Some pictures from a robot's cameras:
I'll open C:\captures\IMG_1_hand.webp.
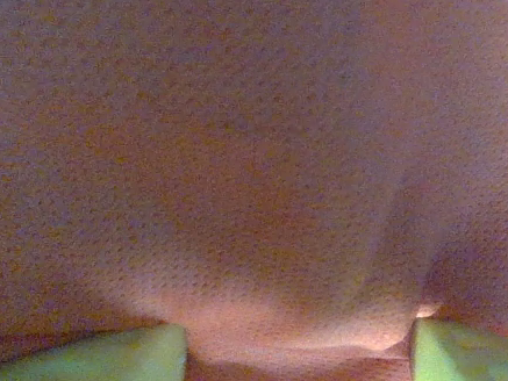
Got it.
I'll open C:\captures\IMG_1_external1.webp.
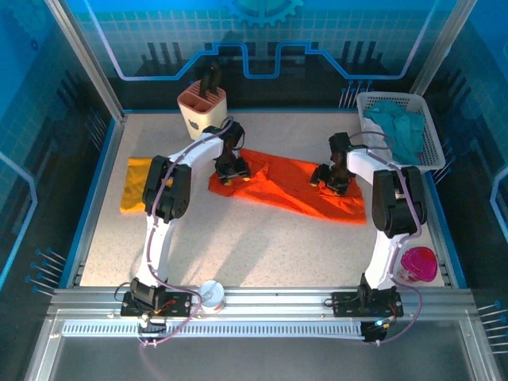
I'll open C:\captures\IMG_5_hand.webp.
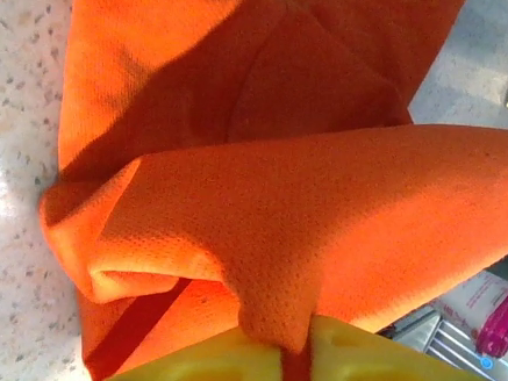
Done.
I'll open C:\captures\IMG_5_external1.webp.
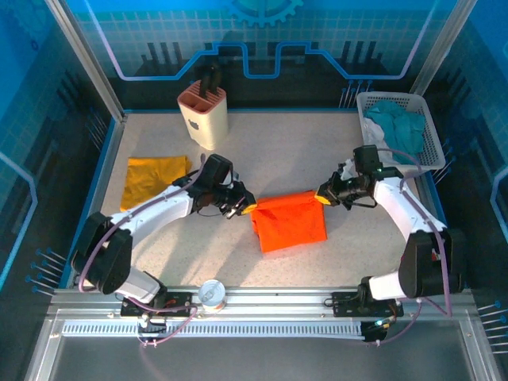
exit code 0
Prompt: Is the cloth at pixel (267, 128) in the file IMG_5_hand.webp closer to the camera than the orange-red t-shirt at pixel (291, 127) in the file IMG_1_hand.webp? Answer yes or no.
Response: No.

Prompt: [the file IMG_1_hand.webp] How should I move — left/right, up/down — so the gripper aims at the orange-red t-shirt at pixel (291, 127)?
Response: Left by 0.1 cm; up by 4.6 cm.

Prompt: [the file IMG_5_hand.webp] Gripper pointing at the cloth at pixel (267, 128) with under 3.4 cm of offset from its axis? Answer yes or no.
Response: Yes.

